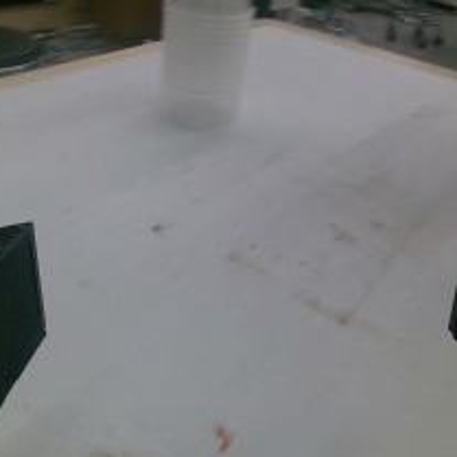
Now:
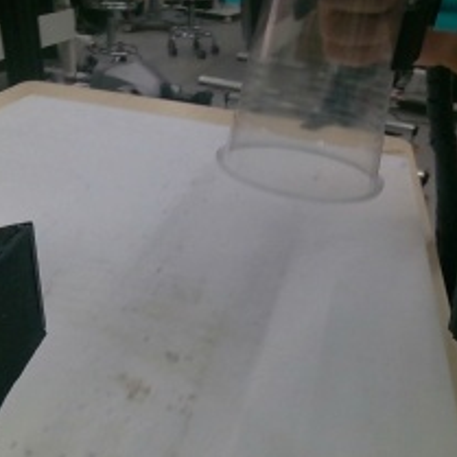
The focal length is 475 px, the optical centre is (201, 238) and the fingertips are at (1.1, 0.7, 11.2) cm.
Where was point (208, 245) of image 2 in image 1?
[423, 160]
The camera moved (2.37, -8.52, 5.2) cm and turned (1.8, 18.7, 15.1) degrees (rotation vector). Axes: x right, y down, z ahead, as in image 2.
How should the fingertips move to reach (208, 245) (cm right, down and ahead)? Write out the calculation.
In image 1: (423, 160)
Lens distortion: small
Without the rotation = (423, 160) rotated by (-1.8, -18.7, -15.1) degrees = (232, 150)
Shift in y = 150 − 245 = -95 px
Pixels from centre = 150 − 238 = -88 px
Depth = (focal length × move down − pixels from centre × move ahead) ÷ shift = (475 × (-8.52) − (-88) × 5.2) ÷ (-95) = (-4047 − (-457.6)) ÷ (-95) = -3589.4 ÷ (-95) = 37.8 cm
Right of the camera = (x − centre x) × depth ÷ focal length = (208 − 201) × 37.8 ÷ 475 = 0.6 cm
Down from the camera = (y − centre y) × depth ÷ focal length = (245 − 238) × 37.8 ÷ 475 = 0.6 cm
From the fingertips = (right, down, depth) − fingertips = (0.6, 0.6, 37.8) − (1.1, 0.7, 11.2) = (-0.5, -0.1, 26.6) cm
Is that point where the fingertips would close? no
